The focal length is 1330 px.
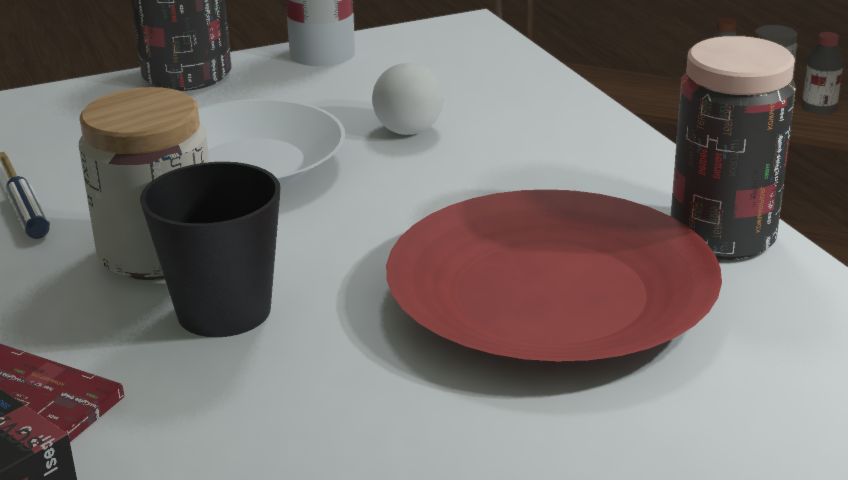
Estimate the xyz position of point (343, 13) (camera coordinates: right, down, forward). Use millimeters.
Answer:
(-72, -201, 1182)

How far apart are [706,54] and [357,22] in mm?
2491

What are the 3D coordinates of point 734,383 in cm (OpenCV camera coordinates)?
(17.8, 8.2, 76.4)

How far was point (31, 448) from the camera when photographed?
0.643 meters

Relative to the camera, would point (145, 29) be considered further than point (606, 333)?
Yes

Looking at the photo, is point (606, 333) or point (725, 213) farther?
point (725, 213)

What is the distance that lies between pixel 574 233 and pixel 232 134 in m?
0.307

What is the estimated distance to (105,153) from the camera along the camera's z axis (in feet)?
2.741

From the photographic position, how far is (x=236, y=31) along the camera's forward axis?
3241 millimetres

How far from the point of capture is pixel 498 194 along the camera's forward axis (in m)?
0.925

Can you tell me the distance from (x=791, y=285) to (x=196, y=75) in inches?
21.51

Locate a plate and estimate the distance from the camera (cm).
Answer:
(553, 275), 86.4 cm

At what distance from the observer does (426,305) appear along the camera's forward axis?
816mm

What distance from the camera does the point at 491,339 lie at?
2.595 feet

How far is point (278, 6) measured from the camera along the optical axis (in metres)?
3.391

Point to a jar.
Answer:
(733, 143)

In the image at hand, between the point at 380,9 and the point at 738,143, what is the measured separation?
2590mm

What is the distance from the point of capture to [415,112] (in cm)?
103.3

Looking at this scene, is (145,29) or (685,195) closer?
(685,195)
